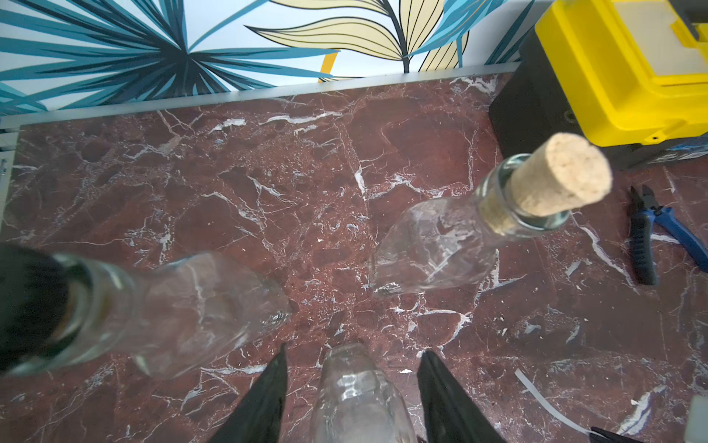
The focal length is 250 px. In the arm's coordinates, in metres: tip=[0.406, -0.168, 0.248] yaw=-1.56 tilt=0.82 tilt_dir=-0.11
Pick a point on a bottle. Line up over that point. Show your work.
Bottle: at (483, 220)
Going straight down, the gripper lands at: (330, 330)
Error right in the picture: about 0.055 m
Error up in the picture: about 0.051 m
Picture right, in the arm's axes = (cos(yaw), sin(yaw)) = (cos(-1.56), sin(-1.56)) = (0.011, -1.000)
Picture up, in the arm's axes = (-sin(yaw), cos(yaw)) = (1.000, 0.011)
Move = error right * picture right + error up * picture up = 0.055 * (0.011, -1.000) + 0.051 * (1.000, 0.011) = (0.052, -0.054) m
Goal = tip + move = (0.406, -0.168) + (0.052, -0.054) = (0.458, -0.222) m
Distance to move = sqrt(0.052^2 + (-0.054)^2) = 0.075 m
Lined up before the move (within 0.02 m)? 0.075 >= 0.02, so no
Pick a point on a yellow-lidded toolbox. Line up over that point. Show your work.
Yellow-lidded toolbox: at (623, 52)
Going straight down, the gripper lands at: (330, 330)
Error right in the picture: about 0.269 m
Error up in the picture: about 0.239 m
Picture right, in the arm's axes = (cos(yaw), sin(yaw)) = (cos(-1.56), sin(-1.56)) = (0.011, -1.000)
Picture up, in the arm's axes = (-sin(yaw), cos(yaw)) = (1.000, 0.011)
Move = error right * picture right + error up * picture up = 0.269 * (0.011, -1.000) + 0.239 * (1.000, 0.011) = (0.242, -0.266) m
Goal = tip + move = (0.406, -0.168) + (0.242, -0.266) = (0.648, -0.434) m
Distance to move = sqrt(0.242^2 + (-0.266)^2) = 0.360 m
Lined up before the move (within 0.02 m)? 0.360 >= 0.02, so no
